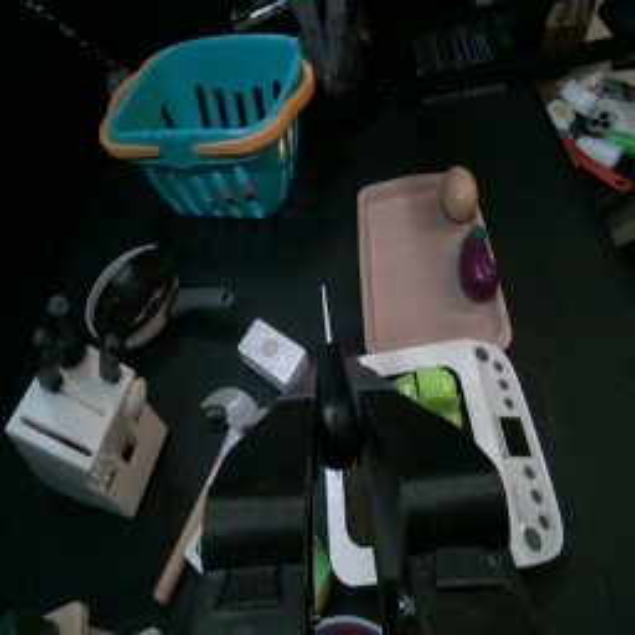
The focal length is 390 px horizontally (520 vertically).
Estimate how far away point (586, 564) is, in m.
0.29
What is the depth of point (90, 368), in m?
0.31
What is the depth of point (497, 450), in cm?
31.6
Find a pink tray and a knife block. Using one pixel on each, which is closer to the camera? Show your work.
Pink tray: pixel (398, 298), depth ≈ 43.9 cm
Knife block: pixel (75, 422), depth ≈ 29.0 cm
Comparison: 29.0 < 43.9
Closer: knife block
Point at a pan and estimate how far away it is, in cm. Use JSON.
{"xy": [140, 293], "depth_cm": 44.9}
